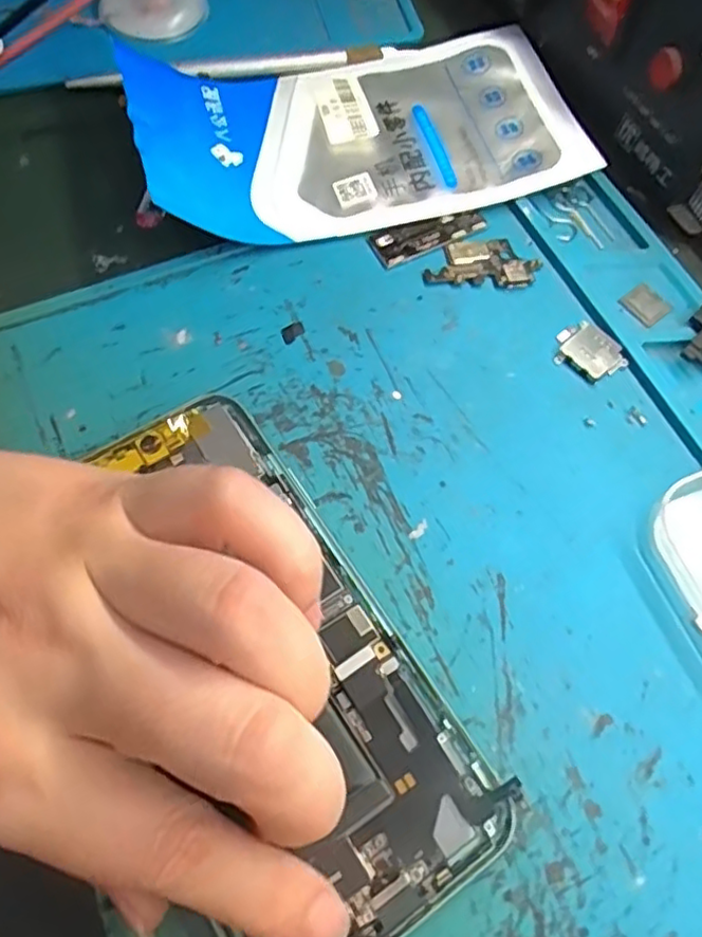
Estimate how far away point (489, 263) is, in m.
0.24
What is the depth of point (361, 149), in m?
0.24
